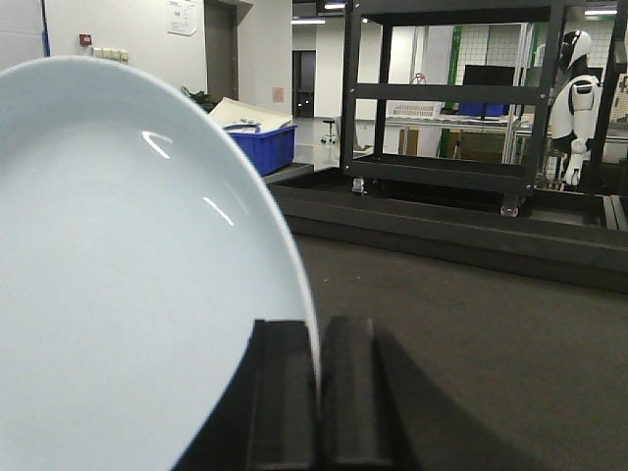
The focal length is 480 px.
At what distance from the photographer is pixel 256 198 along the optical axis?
148 millimetres

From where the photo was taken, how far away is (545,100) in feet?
4.939

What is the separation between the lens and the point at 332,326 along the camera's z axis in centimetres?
11.0

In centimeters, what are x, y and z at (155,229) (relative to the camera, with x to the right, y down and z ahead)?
(-5.4, 0.3, 16.8)

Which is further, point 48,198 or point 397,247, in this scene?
point 397,247

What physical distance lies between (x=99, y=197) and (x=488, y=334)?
0.657m

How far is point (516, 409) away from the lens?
1.824 ft

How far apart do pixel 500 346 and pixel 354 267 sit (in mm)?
331

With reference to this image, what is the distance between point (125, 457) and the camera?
16.1cm

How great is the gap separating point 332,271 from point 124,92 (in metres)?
0.787

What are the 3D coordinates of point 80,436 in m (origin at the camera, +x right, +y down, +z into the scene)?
(-0.079, 0.074, 0.167)

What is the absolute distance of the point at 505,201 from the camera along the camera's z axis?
5.161ft

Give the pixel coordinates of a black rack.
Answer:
(447, 97)

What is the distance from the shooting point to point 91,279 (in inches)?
6.77

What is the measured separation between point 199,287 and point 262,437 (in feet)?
0.298

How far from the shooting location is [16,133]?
17.9cm

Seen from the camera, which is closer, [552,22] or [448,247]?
[448,247]

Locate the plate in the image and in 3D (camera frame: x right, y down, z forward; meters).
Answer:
[128,274], at (-0.064, 0.019, 0.168)

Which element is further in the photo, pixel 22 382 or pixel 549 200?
pixel 549 200
